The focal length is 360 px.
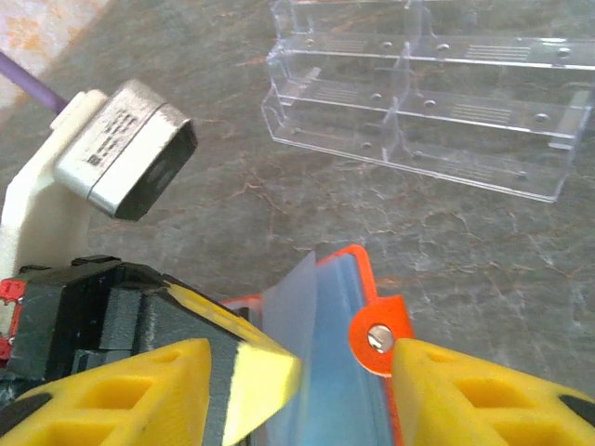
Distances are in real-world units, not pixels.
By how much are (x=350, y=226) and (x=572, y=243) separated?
11.6 centimetres

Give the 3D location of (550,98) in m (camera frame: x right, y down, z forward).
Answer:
(0.136, -0.066, 0.195)

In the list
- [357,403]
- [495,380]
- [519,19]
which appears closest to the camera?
[495,380]

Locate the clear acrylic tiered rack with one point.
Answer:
(418, 102)

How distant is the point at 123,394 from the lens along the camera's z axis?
0.236 feet

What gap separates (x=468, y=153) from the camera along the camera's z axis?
0.743 ft

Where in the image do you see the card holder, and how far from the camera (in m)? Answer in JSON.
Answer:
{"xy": [358, 269], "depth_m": 0.189}

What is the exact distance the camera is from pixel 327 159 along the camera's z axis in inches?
10.40

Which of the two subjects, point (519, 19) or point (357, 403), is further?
point (519, 19)

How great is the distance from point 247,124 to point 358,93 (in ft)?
0.353

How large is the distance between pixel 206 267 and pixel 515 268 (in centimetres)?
18.6

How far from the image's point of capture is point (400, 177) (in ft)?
0.773

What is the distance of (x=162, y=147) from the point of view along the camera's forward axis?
12.0 cm

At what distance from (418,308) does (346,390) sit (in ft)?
0.187

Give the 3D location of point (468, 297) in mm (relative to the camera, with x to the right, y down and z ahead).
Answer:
(85, 40, 184)

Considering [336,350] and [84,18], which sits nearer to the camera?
[336,350]

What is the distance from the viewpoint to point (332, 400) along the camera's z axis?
0.165m

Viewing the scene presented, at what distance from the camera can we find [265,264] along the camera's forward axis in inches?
9.26

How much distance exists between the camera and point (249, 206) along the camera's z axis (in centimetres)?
26.6
